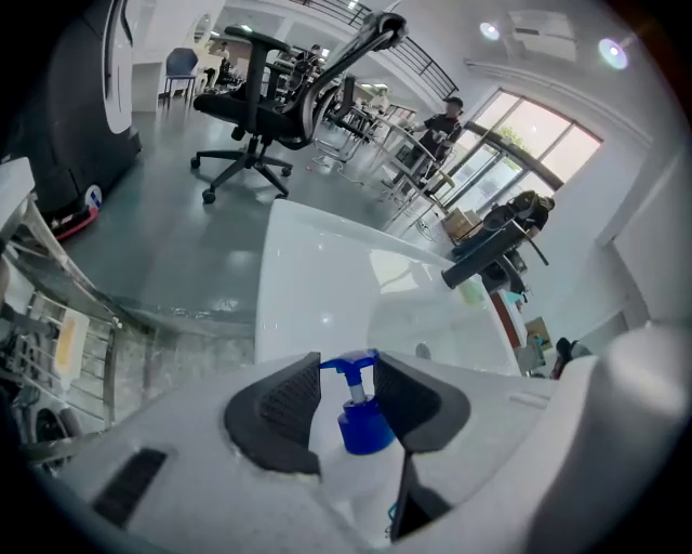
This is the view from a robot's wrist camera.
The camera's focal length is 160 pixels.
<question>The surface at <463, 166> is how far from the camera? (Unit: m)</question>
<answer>3.571 meters.</answer>
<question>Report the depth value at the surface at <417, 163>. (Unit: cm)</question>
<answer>160.9 centimeters.</answer>
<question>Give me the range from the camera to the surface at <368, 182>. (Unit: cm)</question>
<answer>195.4 centimeters.</answer>
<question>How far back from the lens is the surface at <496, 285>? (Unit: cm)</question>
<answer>221.0 centimeters.</answer>
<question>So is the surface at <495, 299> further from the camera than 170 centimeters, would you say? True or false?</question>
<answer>False.</answer>
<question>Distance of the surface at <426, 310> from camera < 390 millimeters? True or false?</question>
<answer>True.</answer>
